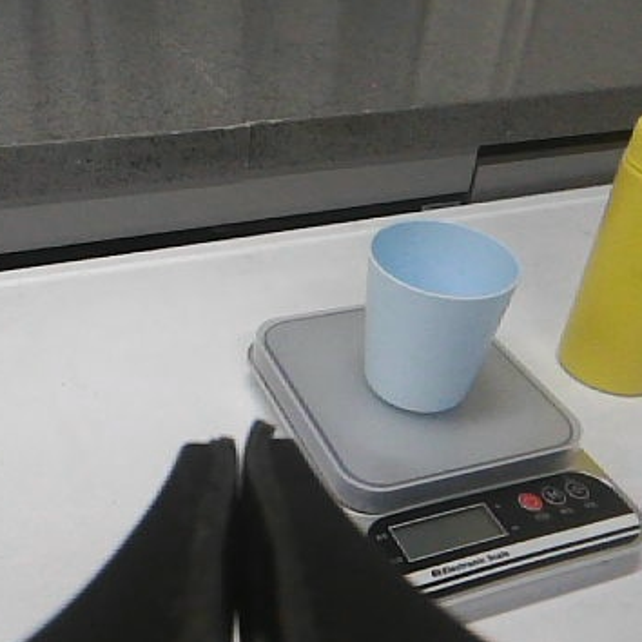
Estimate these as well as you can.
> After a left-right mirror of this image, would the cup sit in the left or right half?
Left
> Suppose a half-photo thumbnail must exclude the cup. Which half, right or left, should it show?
Left
